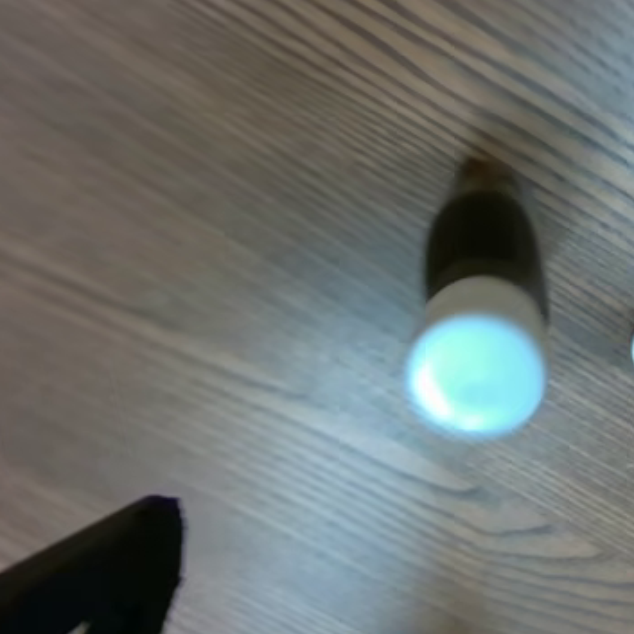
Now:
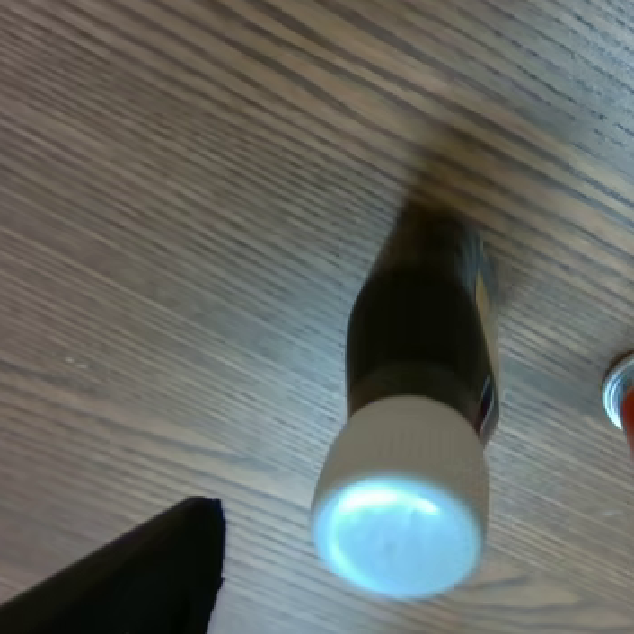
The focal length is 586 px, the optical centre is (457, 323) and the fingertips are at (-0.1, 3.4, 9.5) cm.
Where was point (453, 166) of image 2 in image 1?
[511, 128]
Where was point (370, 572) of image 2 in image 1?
[452, 398]
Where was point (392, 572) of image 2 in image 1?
[470, 399]
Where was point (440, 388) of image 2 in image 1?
[507, 272]
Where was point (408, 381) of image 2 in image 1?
[486, 264]
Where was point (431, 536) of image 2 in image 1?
[503, 368]
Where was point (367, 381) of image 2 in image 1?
[446, 272]
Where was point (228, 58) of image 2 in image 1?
[325, 25]
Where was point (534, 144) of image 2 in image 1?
[583, 111]
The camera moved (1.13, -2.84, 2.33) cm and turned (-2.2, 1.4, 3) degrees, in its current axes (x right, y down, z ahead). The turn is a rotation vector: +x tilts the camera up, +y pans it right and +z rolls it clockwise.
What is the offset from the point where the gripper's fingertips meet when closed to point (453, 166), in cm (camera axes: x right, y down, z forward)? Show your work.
Same point in image 1: (511, 128)
Lens distortion: small
With the camera's turn undone = (511, 128) rotated by (2.2, -1.4, -3) degrees = (486, 101)
Shift in y = 101 - 166 = -65 px
Pixels from centre = 101 - 323 = -222 px
Depth = (focal length * move down - pixels from centre * move ahead) / shift = (586 * (-2.84) - (-222) * 2.33) / (-65) = (-1664.24 - (-517.26)) / (-65) = -1146.98 / (-65) = 17.6 cm
Right of the camera = (x - centre x) * depth / focal length = (453 - 457) * 17.6 / 586 = -0.1 cm
Down from the camera = (y - centre y) * depth / focal length = (166 - 323) * 17.6 / 586 = -4.7 cm
From the fingertips = (right, down, depth) - fingertips = (-0.1, -4.7, 17.6) - (-0.1, 3.4, 9.5) = (0.0, -8.1, 8.1) cm
If I closed now, would that point be between the fingertips? no
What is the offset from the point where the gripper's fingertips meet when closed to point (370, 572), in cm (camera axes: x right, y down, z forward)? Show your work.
Same point in image 1: (452, 398)
Lens distortion: small
With the camera's turn undone = (452, 398) rotated by (2.2, -1.4, -3) degrees = (441, 376)
Shift in y = 376 - 572 = -196 px
Pixels from centre = 376 - 323 = 53 px
Depth = (focal length * move down - pixels from centre * move ahead) / shift = (586 * (-2.84) - 53 * 2.33) / (-196) = (-1664.24 - 123.49) / (-196) = -1787.73 / (-196) = 9.1 cm
Right of the camera = (x - centre x) * depth / focal length = (370 - 457) * 9.1 / 586 = -1.4 cm
Down from the camera = (y - centre y) * depth / focal length = (572 - 323) * 9.1 / 586 = 3.9 cm
From the fingertips = (right, down, depth) - fingertips = (-1.4, 3.9, 9.1) - (-0.1, 3.4, 9.5) = (-1.3, 0.5, -0.4) cm
If I closed now, would that point be between the fingertips? yes
